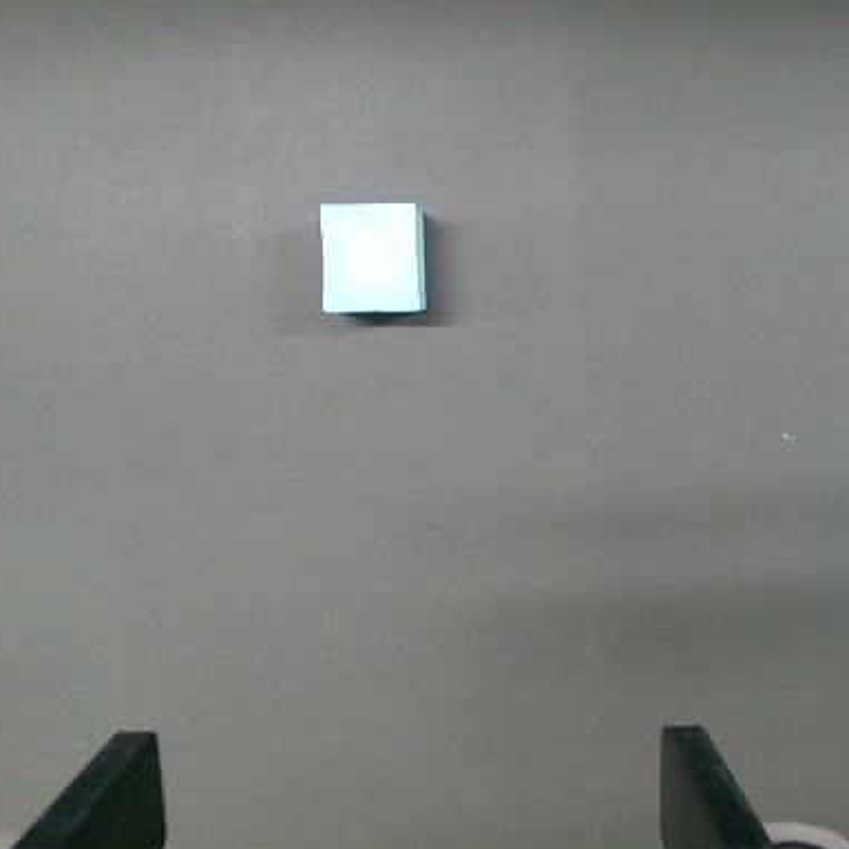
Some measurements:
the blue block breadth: 2.3 in
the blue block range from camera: 20.0 in
